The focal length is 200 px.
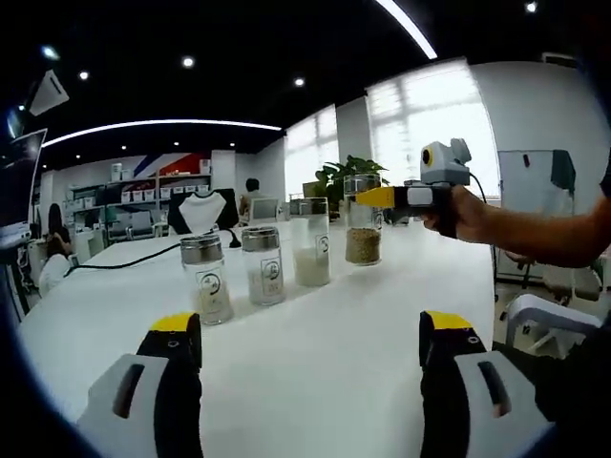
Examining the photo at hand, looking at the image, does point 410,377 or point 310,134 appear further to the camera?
point 310,134

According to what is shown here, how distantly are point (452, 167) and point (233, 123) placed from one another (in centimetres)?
402.4

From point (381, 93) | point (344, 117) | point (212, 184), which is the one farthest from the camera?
point (212, 184)

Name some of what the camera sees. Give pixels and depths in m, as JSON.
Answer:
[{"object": "white desk", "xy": [316, 363], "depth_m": 0.123}, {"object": "tall white-filled bottle", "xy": [309, 241], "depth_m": 0.262}]

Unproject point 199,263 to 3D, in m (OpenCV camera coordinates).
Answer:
(-0.104, 0.033, 0.163)

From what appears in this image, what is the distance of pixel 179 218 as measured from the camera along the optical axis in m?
1.026

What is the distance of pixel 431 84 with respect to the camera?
1.679 m

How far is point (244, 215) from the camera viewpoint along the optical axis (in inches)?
112.02

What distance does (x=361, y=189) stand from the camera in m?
0.246

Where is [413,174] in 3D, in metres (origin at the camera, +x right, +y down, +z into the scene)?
(1.265, -0.663, 2.188)

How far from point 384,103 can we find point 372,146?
2.231ft

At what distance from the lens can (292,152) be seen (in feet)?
13.500

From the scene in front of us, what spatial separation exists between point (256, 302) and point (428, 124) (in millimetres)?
2603

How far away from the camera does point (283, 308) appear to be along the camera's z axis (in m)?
0.210

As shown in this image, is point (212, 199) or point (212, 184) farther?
point (212, 184)

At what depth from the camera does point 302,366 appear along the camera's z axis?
119mm

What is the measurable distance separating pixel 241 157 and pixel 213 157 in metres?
0.835

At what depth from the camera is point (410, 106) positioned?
6.601 feet
